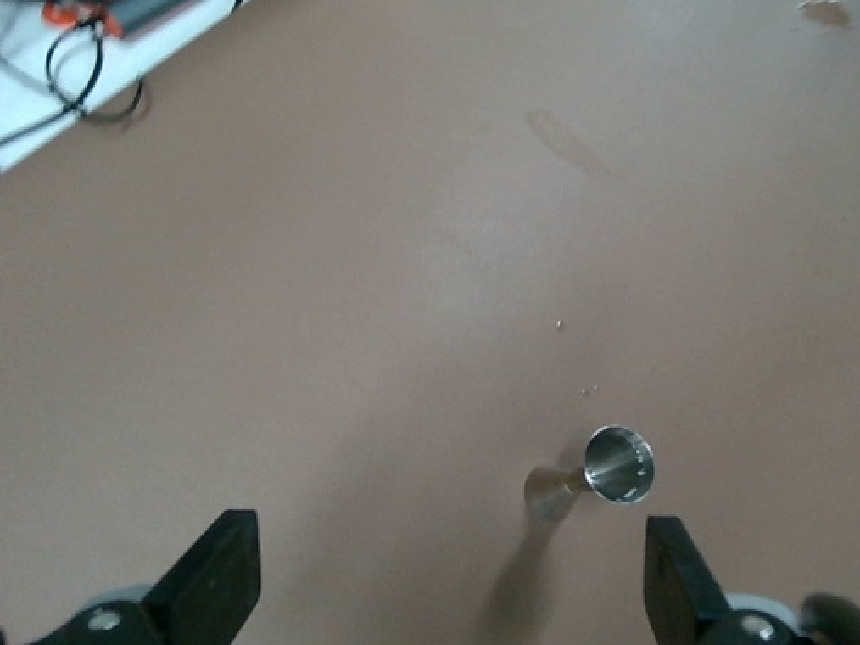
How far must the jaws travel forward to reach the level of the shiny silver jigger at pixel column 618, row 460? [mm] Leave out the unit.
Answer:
257
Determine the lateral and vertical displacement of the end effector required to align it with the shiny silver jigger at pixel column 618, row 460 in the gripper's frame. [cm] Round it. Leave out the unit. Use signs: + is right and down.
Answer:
[9, 7]
